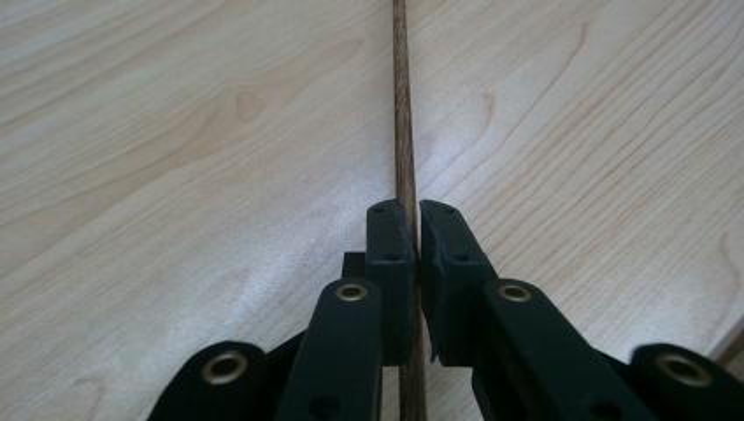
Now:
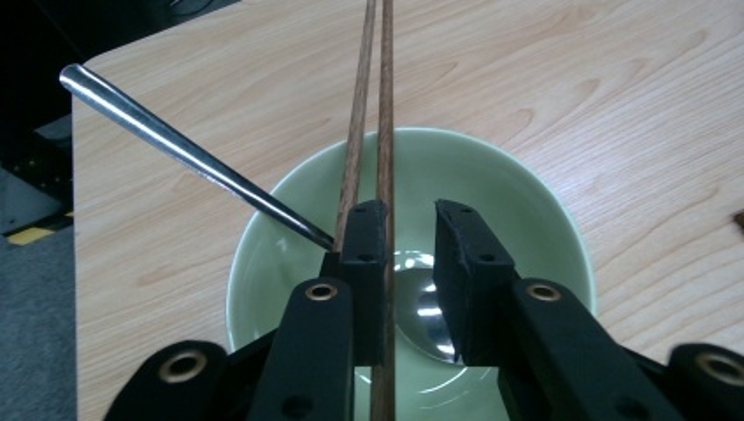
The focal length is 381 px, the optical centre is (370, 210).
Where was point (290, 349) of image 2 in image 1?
on the gripper
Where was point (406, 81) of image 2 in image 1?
out of view
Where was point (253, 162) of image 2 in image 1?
out of view
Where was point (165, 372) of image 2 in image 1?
on the gripper
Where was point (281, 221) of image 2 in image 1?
out of view
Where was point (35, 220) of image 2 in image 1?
out of view
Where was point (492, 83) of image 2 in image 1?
[37, 306]
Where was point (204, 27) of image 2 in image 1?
out of view
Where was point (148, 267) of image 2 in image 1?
out of view
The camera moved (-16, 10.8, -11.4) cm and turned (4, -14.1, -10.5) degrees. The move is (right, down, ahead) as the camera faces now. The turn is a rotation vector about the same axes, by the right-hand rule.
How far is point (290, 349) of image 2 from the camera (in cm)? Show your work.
In image 1: it moves with the camera, so can't triangulate
Estimated depth: about 5.8 cm
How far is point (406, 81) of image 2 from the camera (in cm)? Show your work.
In image 1: out of view, so can't triangulate
Estimated depth: about 26.7 cm
